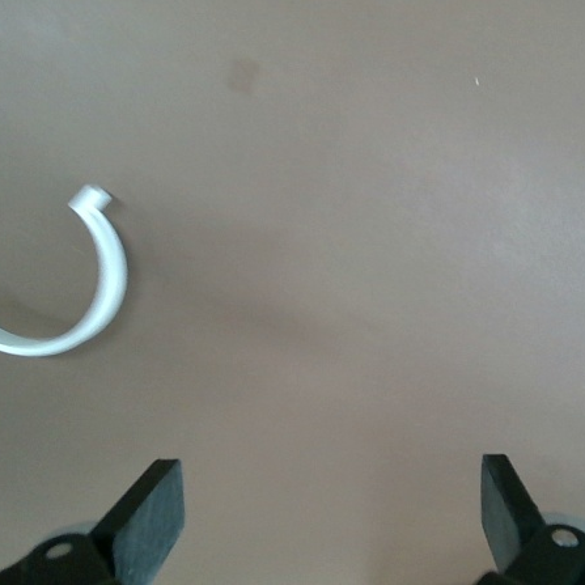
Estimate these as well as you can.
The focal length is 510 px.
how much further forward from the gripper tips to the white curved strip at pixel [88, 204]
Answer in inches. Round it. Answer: 12 inches more.
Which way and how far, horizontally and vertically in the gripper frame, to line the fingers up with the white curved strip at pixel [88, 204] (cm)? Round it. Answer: Move 24 centimeters left and 10 centimeters up.
